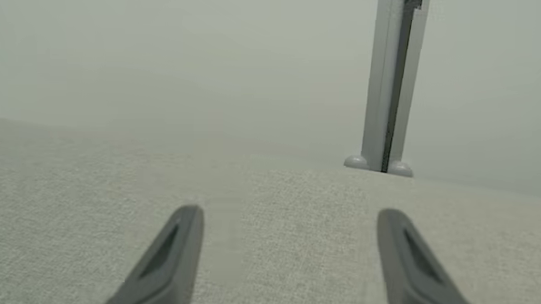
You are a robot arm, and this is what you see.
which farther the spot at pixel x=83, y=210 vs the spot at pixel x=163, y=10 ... The spot at pixel x=163, y=10.
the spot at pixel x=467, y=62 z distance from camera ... 60.6 centimeters.
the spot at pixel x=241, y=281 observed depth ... 25.6 centimeters.
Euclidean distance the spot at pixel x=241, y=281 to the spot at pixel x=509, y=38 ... 51.1 centimeters.
